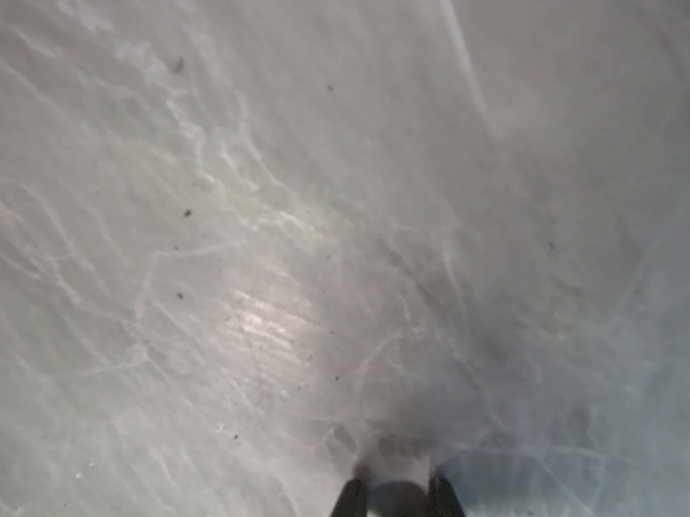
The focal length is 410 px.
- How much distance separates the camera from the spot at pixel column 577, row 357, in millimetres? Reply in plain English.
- The camera is separated from the spot at pixel column 577, row 357 by 76 millimetres.
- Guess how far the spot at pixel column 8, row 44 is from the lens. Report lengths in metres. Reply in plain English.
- The distance between the lens and the spot at pixel column 8, row 44 is 0.076 metres.
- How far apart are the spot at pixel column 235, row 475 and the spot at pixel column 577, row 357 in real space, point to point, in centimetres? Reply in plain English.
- The direct distance between the spot at pixel column 235, row 475 and the spot at pixel column 577, row 357 works out to 8.1 centimetres.
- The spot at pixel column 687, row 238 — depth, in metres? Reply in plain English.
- Measured from the camera, the spot at pixel column 687, row 238 is 0.065 metres away.
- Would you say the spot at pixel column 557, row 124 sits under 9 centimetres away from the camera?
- yes
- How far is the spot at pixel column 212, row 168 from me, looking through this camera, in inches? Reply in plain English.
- From the lens, the spot at pixel column 212, row 168 is about 3.0 inches away.
